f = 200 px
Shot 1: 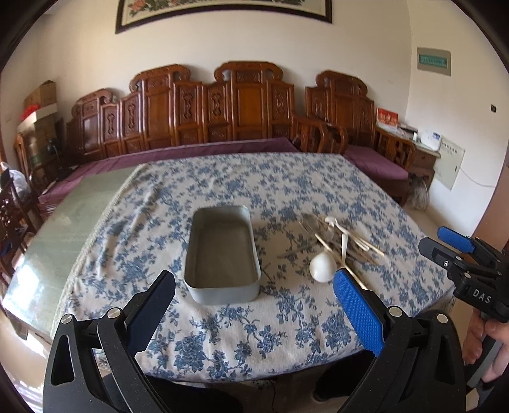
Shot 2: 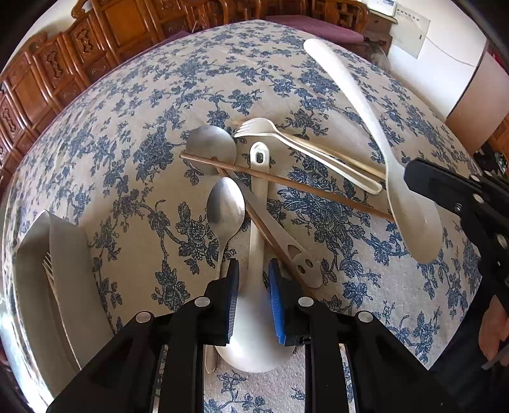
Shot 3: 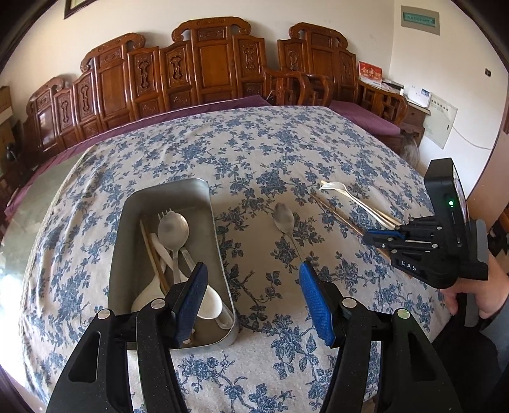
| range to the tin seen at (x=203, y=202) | 11.0 in |
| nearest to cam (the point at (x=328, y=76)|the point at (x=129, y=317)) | the point at (x=129, y=317) |
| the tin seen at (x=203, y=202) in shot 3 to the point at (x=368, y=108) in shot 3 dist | 61.3 in |
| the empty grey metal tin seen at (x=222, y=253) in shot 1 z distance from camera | 15.5 in |
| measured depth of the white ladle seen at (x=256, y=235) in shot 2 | 5.5 in |
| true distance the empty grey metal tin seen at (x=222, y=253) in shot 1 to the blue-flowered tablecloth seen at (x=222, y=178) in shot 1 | 13.3 in |
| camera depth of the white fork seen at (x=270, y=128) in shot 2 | 6.1 in |
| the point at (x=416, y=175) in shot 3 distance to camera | 15.0 in |
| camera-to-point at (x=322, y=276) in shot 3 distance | 8.6 in |
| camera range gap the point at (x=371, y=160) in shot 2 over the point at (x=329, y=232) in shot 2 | 0.8 in |
